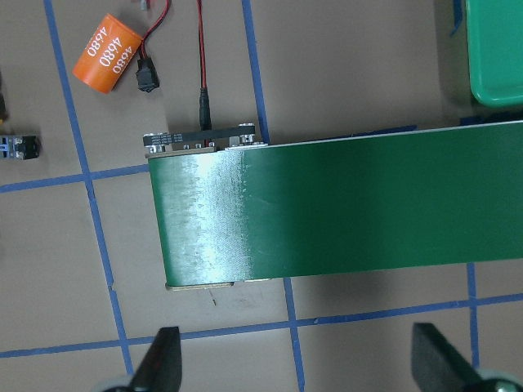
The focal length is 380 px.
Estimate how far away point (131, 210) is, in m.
0.504
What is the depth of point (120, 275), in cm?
52.1
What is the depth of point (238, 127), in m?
0.436
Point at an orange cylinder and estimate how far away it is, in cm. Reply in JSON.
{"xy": [113, 44], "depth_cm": 42.6}
